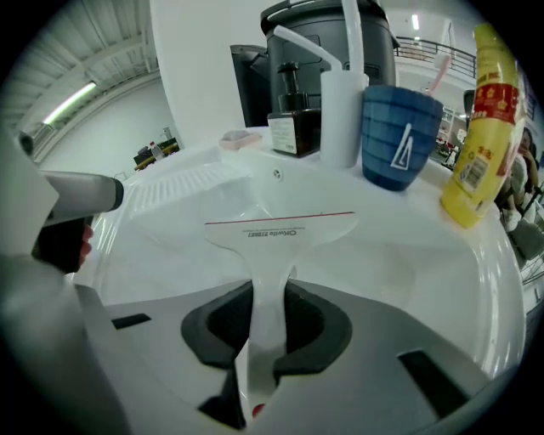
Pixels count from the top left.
Identify whichever of pixel (231, 180) and pixel (318, 155) lies farther from the camera.

Pixel (231, 180).

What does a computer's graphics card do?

It processes and renders the images that are shown on the screen.

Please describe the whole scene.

A gripper is holding a white tool with a wide, flat head over a white sink. Along the sink's edge are a dark pump bottle, a white holder, a blue cup and a yellow bottle. A large dark container stands behind them, and the room has white walls and a ceiling light.

Report the depth value at the squeegee @ (280, 232).

10.8 cm.

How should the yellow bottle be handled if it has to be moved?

Grip it firmly around the middle and keep it upright so that nothing spills.

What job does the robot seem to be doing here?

Cleaning a sink

Distance from camera: which is greater, pixel (196, 275) or pixel (326, 176)?

Pixel (196, 275).

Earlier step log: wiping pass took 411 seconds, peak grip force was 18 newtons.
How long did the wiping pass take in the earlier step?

The wiping pass took 411 seconds.

